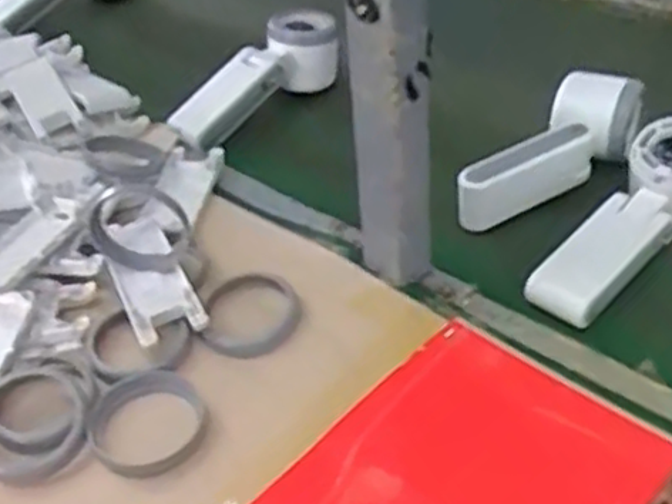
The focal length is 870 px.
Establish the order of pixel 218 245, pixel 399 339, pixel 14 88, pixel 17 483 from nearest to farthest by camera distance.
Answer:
pixel 17 483, pixel 399 339, pixel 218 245, pixel 14 88

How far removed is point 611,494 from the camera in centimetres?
40.9

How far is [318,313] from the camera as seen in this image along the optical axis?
1.672 ft

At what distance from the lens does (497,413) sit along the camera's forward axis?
44.9 cm

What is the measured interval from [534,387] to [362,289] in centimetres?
11.8

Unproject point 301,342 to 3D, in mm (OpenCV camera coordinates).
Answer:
(-20, 51, 496)

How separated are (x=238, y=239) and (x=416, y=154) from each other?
0.459 feet

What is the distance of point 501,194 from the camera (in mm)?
571

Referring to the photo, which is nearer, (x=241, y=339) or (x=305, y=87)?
(x=241, y=339)

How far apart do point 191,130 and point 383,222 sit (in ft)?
0.79

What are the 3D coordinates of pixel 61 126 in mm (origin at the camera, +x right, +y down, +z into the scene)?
(-215, -99, 674)

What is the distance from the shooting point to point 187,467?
438 millimetres

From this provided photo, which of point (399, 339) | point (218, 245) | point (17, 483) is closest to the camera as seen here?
point (17, 483)

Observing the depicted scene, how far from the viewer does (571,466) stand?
0.42m

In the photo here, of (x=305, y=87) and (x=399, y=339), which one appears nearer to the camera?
(x=399, y=339)

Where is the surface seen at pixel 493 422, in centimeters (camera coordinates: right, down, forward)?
(8.0, 8.6, 44.4)

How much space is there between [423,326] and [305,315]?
0.07 meters

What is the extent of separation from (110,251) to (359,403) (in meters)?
0.19

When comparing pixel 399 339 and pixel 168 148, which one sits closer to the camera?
pixel 399 339

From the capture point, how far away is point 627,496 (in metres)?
0.41

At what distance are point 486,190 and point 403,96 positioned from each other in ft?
0.47

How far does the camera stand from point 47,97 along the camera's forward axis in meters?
0.74

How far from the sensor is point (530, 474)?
42.2 centimetres
